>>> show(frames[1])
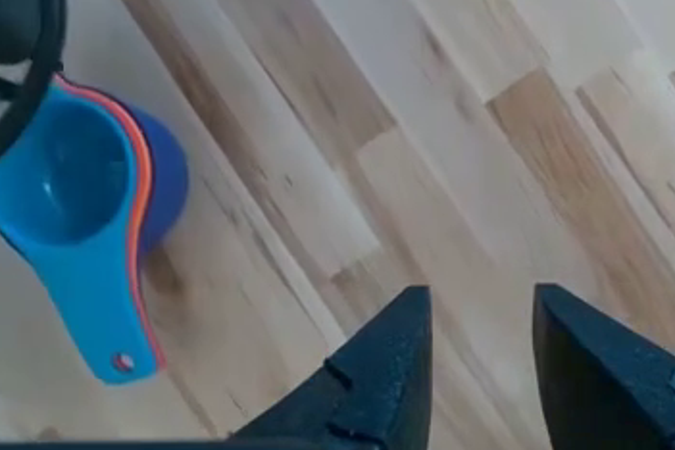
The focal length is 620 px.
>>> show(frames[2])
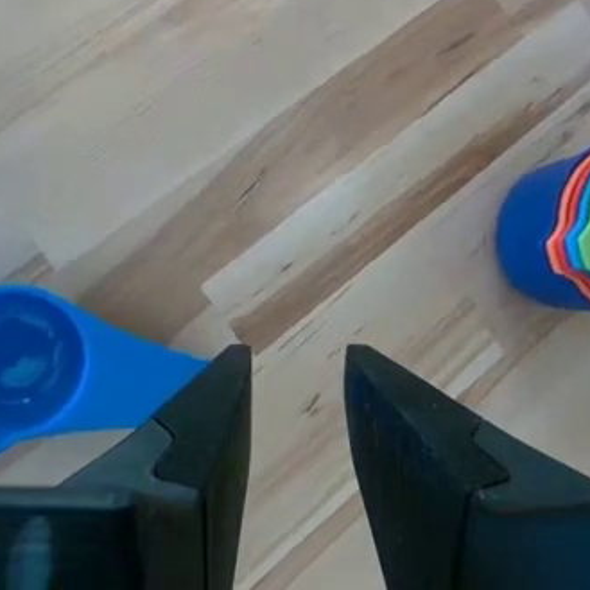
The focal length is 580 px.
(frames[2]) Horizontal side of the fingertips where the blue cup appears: left
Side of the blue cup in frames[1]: left.
